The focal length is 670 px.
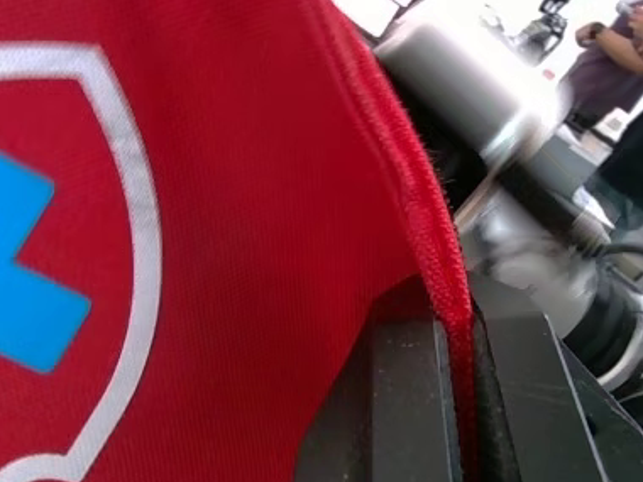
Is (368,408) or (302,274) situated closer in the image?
(368,408)

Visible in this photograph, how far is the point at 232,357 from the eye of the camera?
11.9cm

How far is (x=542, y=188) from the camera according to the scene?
5.69 inches

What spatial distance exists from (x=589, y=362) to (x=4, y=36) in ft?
0.820

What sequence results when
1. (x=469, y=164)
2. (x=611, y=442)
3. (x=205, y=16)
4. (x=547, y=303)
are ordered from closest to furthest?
1. (x=611, y=442)
2. (x=205, y=16)
3. (x=469, y=164)
4. (x=547, y=303)

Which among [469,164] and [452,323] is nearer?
[452,323]

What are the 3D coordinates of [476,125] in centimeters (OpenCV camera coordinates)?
(3.3, -2.5, 14.0)

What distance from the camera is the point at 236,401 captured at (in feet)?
0.394

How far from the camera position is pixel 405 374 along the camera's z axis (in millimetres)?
68

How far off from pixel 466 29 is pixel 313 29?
6.1 cm

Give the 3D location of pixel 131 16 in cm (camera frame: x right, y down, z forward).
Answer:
(-3.0, -3.6, 10.7)

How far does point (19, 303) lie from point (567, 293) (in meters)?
0.200

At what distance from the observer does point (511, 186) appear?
148 mm

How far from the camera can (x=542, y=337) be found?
71mm

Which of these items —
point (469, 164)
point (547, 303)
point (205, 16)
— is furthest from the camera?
point (547, 303)

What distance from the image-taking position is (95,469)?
0.425 feet

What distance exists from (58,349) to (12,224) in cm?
2.4

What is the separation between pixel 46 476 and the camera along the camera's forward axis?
0.435 ft

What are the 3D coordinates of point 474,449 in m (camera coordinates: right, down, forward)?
(0.017, 0.023, 0.072)

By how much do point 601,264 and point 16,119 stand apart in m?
0.229

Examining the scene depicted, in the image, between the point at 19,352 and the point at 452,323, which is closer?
the point at 452,323

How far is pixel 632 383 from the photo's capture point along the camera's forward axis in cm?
28.6

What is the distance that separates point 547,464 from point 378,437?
0.052 ft
